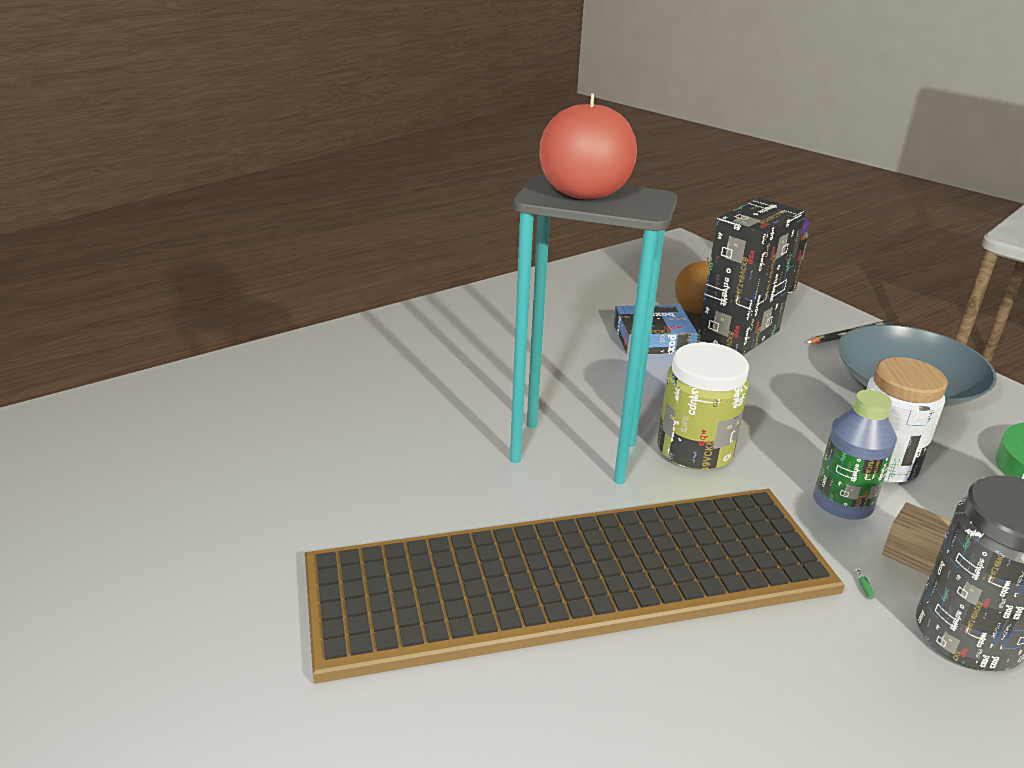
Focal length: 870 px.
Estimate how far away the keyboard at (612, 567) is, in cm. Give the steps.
Real span ≈ 42.8 cm
Edge pixels: (309, 618), (805, 535)
Span in pixels = √((805 − 309)² + (618 − 535)²) = 503 px
Distance from the camera = focal length × real span ÷ span in pixels = 870 × 42.8 ÷ 503 = 74.0 cm
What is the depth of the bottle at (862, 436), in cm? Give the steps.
Real span ≈ 12.4 cm
Edge pixels: (840, 517), (876, 391)
Span in pixels = √((876 − 840)² + (517 − 391)²) = 131 px
Distance from the camera = focal length × real span ÷ span in pixels = 870 × 12.4 ÷ 131 = 82.4 cm
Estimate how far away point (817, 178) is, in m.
3.701
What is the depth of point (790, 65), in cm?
396.0
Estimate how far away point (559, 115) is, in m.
0.712
